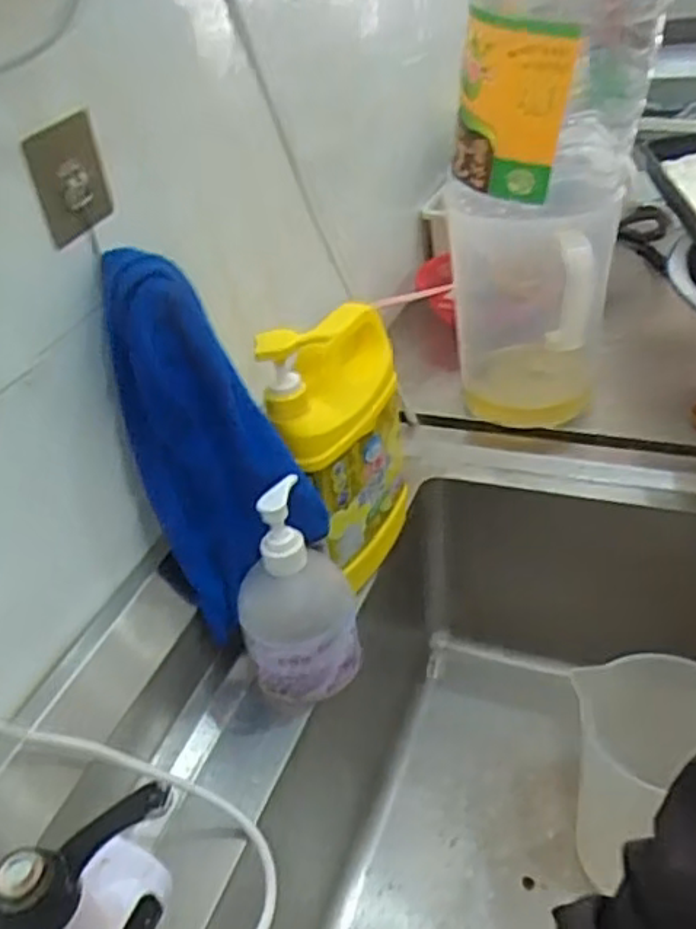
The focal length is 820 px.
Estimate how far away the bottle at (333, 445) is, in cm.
68.0
